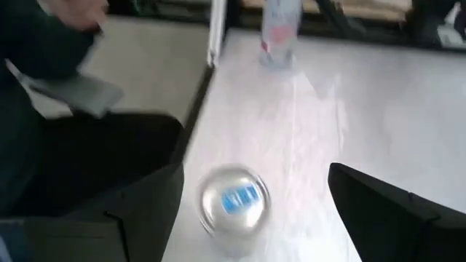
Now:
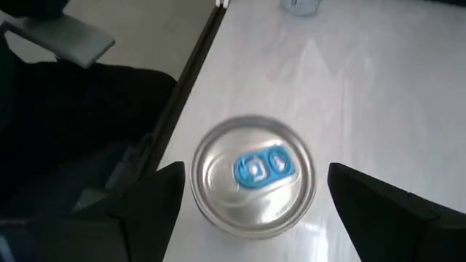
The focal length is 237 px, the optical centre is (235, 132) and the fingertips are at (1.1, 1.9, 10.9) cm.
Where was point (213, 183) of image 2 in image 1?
[211, 208]
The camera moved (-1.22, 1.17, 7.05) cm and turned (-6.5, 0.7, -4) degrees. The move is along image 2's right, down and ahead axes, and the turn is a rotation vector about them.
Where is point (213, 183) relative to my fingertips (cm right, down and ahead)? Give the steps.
In image 1: (211, 208)
Lens distortion: small
Corrected for the turn = (211, 208) rotated by (6.5, -0.7, 4) degrees = (205, 177)
Parallax in x = 205 − 213 = -8 px, too small to triangulate
Depth by eye ≈ 9.3 cm
Right of the camera = (x − centre x) × depth / focal length = (213 − 235) × 9.3 / 237 = -0.9 cm
Down from the camera = (y − centre y) × depth / focal length = (183 − 132) × 9.3 / 237 = 2.0 cm
From the fingertips = (right, down, depth) − fingertips = (-0.9, 2.0, 9.3) − (1.1, 1.9, 10.9) = (-2.0, 0.1, -1.6) cm
Would closing now pinch that exact spot? yes
